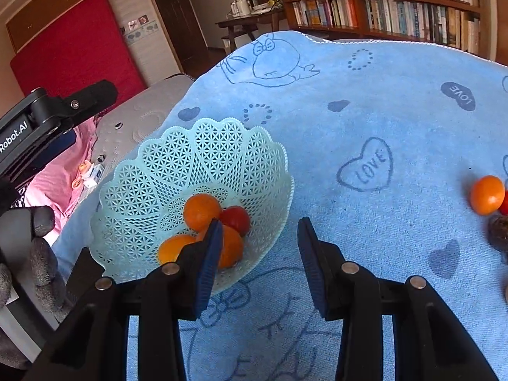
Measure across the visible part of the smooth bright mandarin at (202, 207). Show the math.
Physical size: about 3.7 cm
Endpoints: (185, 222), (215, 198)
Size in the image = sqrt((215 - 185)^2 + (222 - 198)^2) = 38 px
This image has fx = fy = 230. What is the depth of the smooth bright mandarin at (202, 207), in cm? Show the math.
Distance = focal length * physical size / size in the image = 230 * 3.7 / 38 = 22.4 cm
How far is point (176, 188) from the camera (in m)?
0.281
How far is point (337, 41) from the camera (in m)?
0.474
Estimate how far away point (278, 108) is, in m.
0.355
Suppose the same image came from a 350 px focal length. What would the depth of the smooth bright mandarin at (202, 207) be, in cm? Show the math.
Distance = focal length * physical size / size in the image = 350 * 3.7 / 38 = 34.1 cm
